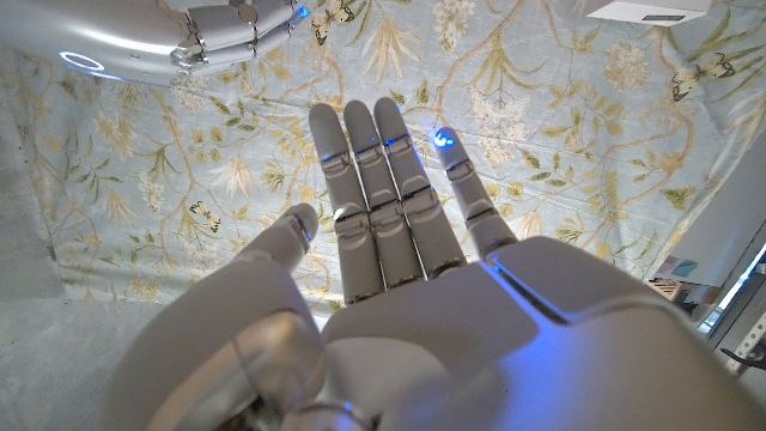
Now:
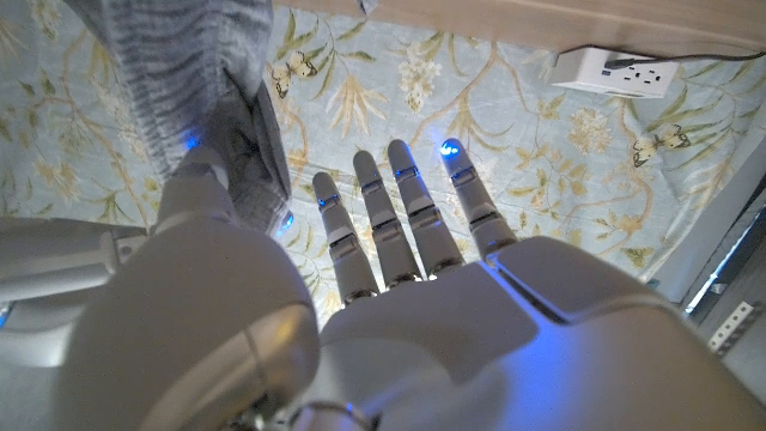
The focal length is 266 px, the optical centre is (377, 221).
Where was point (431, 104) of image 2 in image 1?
[464, 44]
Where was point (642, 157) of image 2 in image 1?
[682, 90]
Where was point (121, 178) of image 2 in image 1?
[171, 132]
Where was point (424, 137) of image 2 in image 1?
[456, 78]
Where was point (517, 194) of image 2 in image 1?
[551, 134]
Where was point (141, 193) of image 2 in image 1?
[188, 146]
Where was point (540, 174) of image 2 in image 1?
[574, 112]
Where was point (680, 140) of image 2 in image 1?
[724, 69]
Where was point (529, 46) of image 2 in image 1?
out of view
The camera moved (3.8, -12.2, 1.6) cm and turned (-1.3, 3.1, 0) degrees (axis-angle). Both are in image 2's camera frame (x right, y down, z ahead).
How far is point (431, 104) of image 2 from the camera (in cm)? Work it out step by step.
In image 1: (464, 44)
Lens distortion: small, but non-square pixels can throw off triangulation
Depth by eye ~ 48.5 cm
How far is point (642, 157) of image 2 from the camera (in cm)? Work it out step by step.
In image 1: (682, 90)
Lens distortion: small, but non-square pixels can throw off triangulation
Depth by eye ~ 49.4 cm
